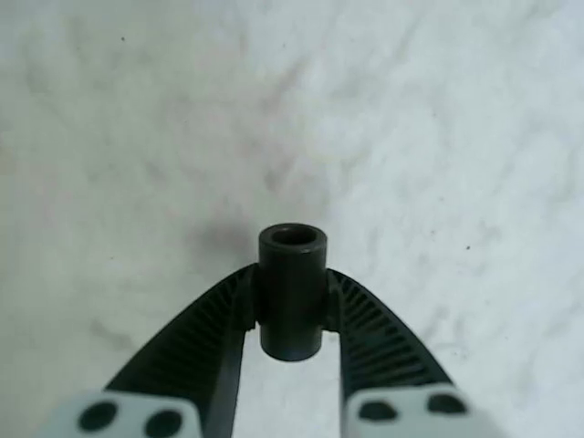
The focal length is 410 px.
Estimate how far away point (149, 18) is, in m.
0.133
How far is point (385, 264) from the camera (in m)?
0.149
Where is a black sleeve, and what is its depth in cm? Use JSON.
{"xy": [292, 265], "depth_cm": 11.3}
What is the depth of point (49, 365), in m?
0.140
